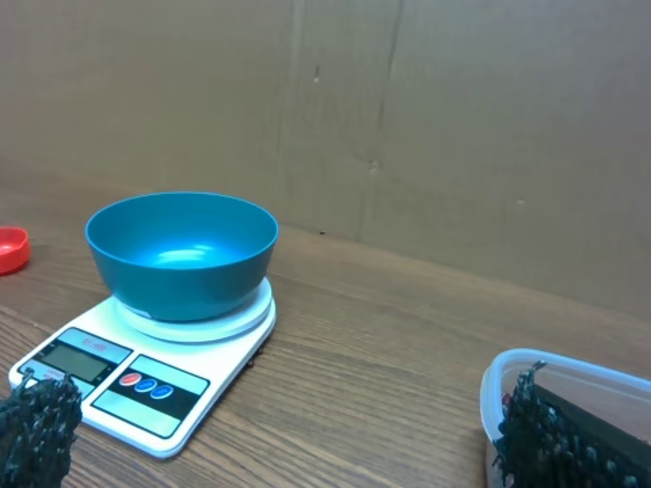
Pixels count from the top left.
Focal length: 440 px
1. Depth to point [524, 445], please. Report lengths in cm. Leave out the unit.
9.1
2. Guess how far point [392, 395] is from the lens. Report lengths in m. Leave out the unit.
0.375
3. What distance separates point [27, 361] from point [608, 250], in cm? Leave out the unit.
62.4
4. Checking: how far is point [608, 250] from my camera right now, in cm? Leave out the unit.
55.6
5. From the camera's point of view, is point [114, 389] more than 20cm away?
yep
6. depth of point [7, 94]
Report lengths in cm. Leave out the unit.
81.3
